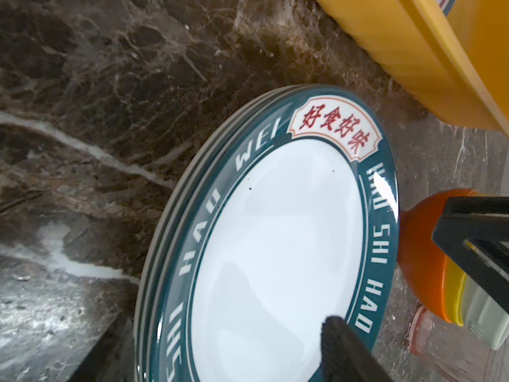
to reach the yellow-orange plastic bin at pixel [463, 59] the gripper should move how much each direction in its frame
right by 137 millimeters, up by 45 millimeters, forward by 126 millimeters
